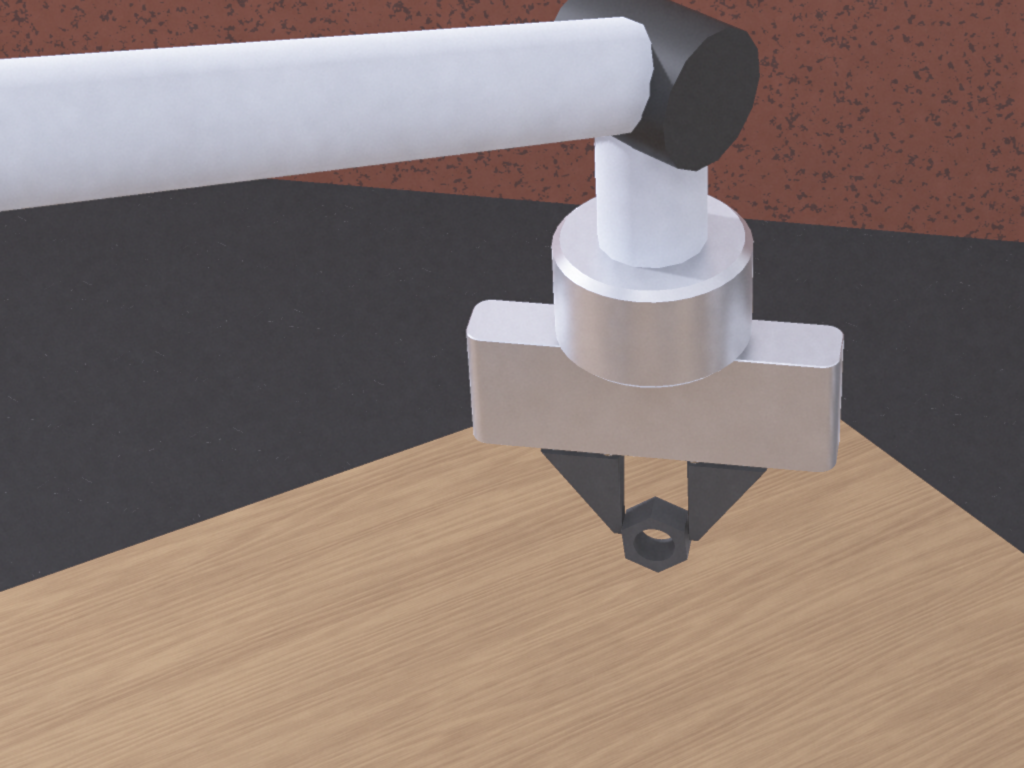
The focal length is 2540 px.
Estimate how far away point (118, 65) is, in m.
0.70
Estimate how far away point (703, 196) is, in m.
0.92
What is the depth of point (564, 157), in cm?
311.2
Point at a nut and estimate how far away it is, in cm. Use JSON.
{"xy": [653, 548], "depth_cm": 103.6}
